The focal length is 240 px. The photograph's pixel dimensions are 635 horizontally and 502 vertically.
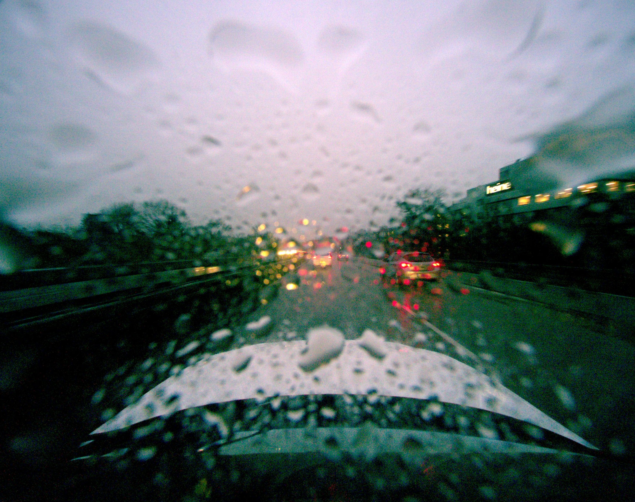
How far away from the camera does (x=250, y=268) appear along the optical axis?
10783mm

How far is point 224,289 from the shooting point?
8712 mm

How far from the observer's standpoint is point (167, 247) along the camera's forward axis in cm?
3837

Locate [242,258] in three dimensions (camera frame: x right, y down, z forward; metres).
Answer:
(-3.12, 0.34, 9.32)

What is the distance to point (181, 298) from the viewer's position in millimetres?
4744

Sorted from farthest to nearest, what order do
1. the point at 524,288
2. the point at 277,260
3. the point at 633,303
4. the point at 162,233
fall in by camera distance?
1. the point at 162,233
2. the point at 277,260
3. the point at 524,288
4. the point at 633,303

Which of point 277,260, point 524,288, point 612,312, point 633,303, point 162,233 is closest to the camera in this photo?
point 612,312

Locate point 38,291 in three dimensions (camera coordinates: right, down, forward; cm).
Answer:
(-328, 48, 275)

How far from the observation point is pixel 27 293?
2604 mm

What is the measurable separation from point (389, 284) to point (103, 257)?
22.4 metres

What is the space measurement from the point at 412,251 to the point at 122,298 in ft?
28.5

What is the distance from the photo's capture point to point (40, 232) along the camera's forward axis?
40.8m

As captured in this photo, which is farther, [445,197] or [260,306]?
[445,197]

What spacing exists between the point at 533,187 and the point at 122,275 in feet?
221

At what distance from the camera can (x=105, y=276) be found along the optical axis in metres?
3.38

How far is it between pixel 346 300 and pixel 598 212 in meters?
38.8

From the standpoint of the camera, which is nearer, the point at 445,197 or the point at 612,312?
the point at 612,312

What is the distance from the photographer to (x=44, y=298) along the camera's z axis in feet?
9.41

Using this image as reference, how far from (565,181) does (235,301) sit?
202ft

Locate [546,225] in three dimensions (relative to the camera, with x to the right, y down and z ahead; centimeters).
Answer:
(3312, -349, 3503)

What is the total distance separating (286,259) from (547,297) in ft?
57.5

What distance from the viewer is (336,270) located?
20.3m

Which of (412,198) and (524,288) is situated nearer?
(524,288)
